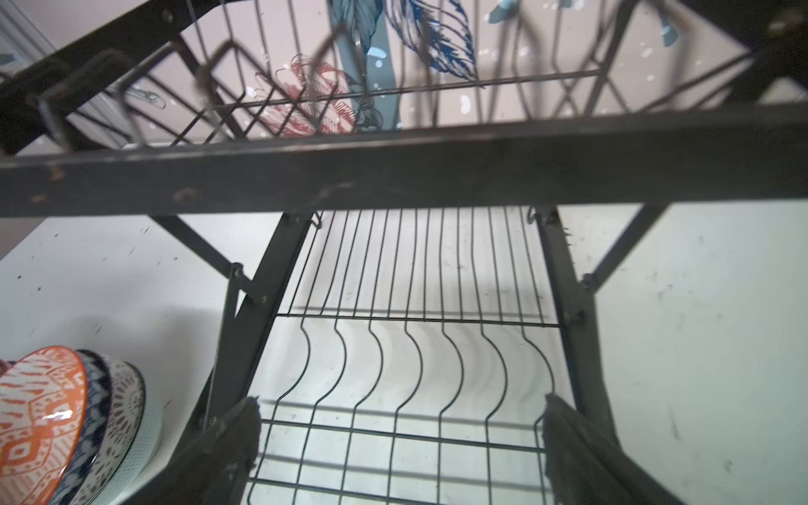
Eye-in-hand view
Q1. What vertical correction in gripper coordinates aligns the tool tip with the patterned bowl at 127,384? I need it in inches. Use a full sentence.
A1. The gripper's vertical error to the patterned bowl at 127,384, expressed in its own frame, is 3.9 inches down.

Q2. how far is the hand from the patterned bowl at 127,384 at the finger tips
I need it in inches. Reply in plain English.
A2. Straight-line range from the fingertips to the patterned bowl at 127,384: 10.0 inches.

